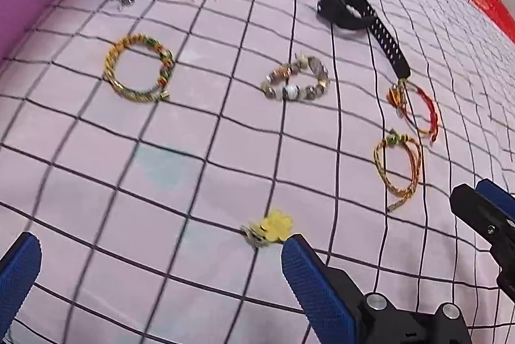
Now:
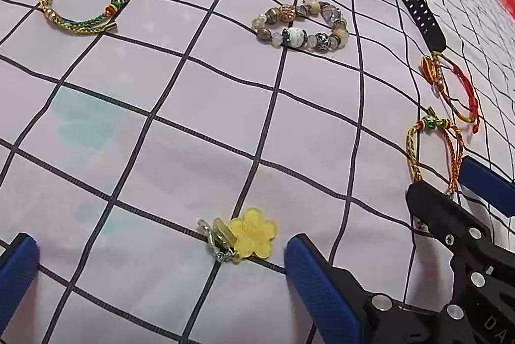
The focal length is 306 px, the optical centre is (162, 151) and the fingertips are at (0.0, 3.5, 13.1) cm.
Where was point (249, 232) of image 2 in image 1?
[274, 225]
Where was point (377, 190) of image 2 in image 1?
[356, 191]
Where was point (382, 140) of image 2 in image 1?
[356, 158]
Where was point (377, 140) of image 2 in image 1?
[352, 158]
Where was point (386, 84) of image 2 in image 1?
[357, 116]
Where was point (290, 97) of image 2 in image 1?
[291, 138]
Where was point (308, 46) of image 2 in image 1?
[301, 96]
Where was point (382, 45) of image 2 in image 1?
[356, 84]
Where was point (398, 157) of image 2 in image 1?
[369, 168]
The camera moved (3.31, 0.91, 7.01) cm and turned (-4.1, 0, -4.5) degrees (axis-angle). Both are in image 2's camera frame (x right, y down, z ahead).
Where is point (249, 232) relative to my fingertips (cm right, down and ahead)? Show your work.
Match in image 1: (274, 225)
Lens distortion: too large to triangulate
Depth by eye ≈ 10.9 cm
Right of the camera ≈ 3.3 cm
Down from the camera ≈ 3.1 cm
From the fingertips = (right, down, depth) − fingertips = (3.3, 3.1, 10.9) − (0.0, 3.5, 13.1) = (3.3, -0.4, -2.2) cm
Between the fingers? maybe
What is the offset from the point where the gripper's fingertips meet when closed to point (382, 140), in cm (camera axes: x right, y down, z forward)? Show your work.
Match in image 1: (356, 158)
Lens distortion: noticeable, but triangulation still works here
Without the rotation = (356, 158) rotated by (4.1, 0, 4.5) degrees = (356, 151)
Shift in x = 356 − 382 = -26 px
Pixels from centre = 356 − 162 = 194 px
Depth = (focal length × move right − pixels from centre × move ahead) ÷ shift = (306 × 3.31 − 194 × 7.01) ÷ (-26) = (1012.86 − 1359.94) ÷ (-26) = -347.08 ÷ (-26) = 13.3 cm
Right of the camera ≈ 11.8 cm
Down from the camera ≈ -0.6 cm
From the fingertips = (right, down, depth) − fingertips = (11.8, -0.6, 13.3) − (0.0, 3.5, 13.1) = (11.8, -4.1, 0.2) cm
Between the fingers? no
